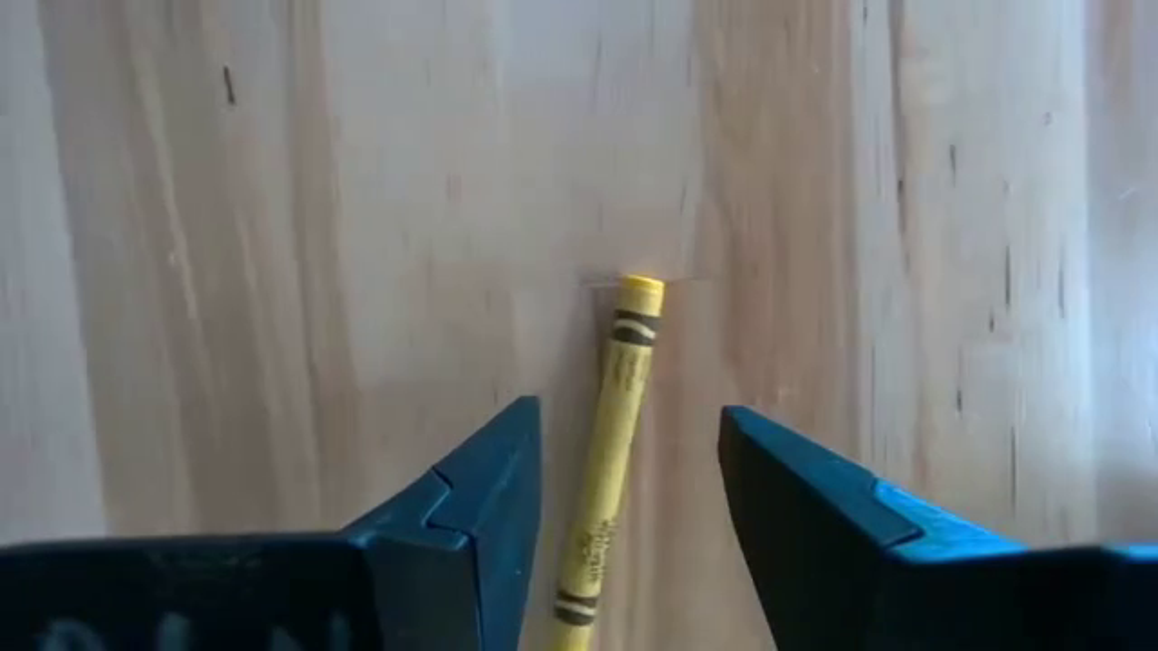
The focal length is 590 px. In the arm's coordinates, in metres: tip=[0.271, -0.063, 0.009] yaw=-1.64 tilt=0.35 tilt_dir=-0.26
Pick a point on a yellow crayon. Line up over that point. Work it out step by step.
Yellow crayon: at (641, 290)
Where the gripper would land: (629, 409)
Offset right in the picture: about 0.002 m
Offset up in the picture: about 0.026 m
Picture right, in the arm's axes = (cos(yaw), sin(yaw)) = (cos(-1.64), sin(-1.64)) = (-0.069, -0.998)
Picture up, in the arm's axes = (-sin(yaw), cos(yaw)) = (0.998, -0.069)
Move = offset right * picture right + offset up * picture up = 0.002 * (-0.069, -0.998) + 0.026 * (0.998, -0.069) = (0.026, -0.004) m
Target = tip + move = (0.271, -0.063) + (0.026, -0.004) = (0.297, -0.067) m
Length of the move = sqrt(0.026^2 + (-0.004)^2) = 0.026 m
Lined up before moving (within 0.02 m)? 0.026 >= 0.02, so no
